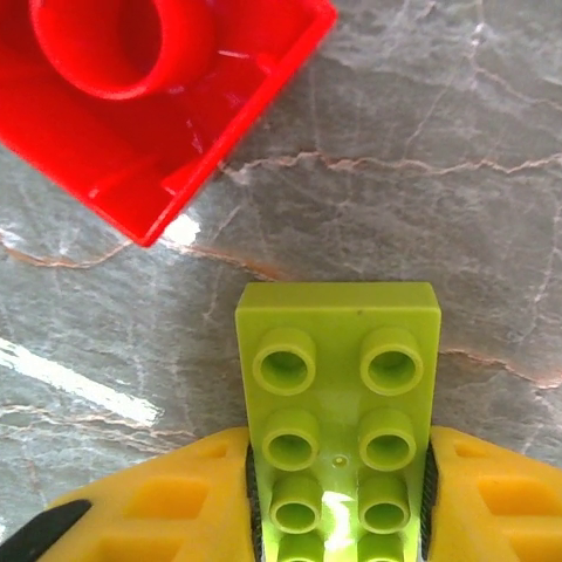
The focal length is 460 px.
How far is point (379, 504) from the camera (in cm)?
8.0
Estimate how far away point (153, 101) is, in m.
0.06
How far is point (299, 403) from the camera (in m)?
0.07
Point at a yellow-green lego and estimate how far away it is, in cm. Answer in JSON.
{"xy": [340, 356], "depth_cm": 7.1}
